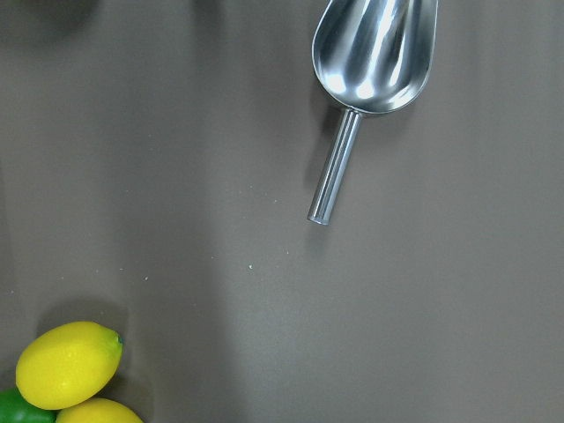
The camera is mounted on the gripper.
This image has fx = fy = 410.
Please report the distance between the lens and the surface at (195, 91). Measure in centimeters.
36.2 cm
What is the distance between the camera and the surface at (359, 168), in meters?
0.375 m
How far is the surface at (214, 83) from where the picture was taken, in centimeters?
36.2 cm
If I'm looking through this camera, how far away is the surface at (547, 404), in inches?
16.1 in
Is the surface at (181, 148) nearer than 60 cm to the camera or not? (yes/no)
Yes
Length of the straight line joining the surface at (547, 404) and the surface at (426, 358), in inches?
5.4 in
